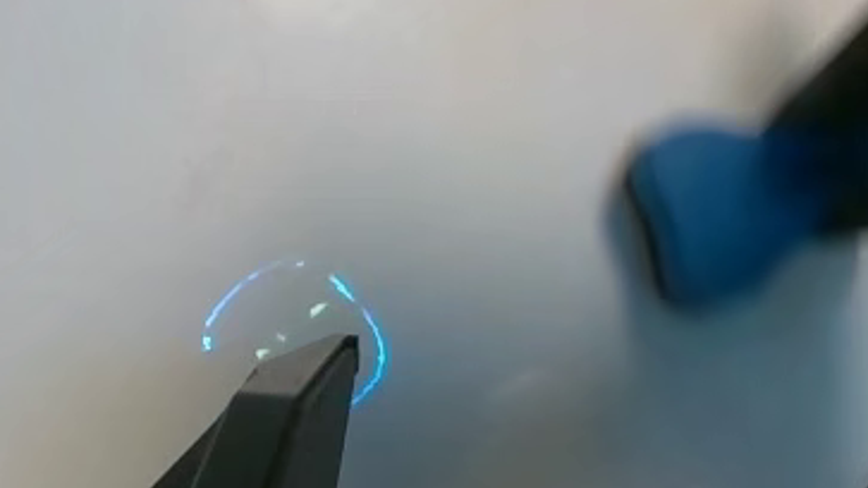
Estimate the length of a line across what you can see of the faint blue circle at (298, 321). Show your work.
Physical size ≈ 3.1 cm
Endpoints: (224, 295), (390, 354)
Size in the image = √((390 − 224)² + (354 − 295)²) = 176 px
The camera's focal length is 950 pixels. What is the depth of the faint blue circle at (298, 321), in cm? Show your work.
Distance from the camera = focal length × physical size ÷ size in the image = 950 × 3.1 ÷ 176 = 16.7 cm
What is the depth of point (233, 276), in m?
0.160
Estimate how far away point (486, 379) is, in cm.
18.3
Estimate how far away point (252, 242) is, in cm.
16.2
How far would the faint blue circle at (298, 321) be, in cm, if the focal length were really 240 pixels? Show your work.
Distance from the camera = focal length × physical size ÷ size in the image = 240 × 3.1 ÷ 176 = 4.2 cm
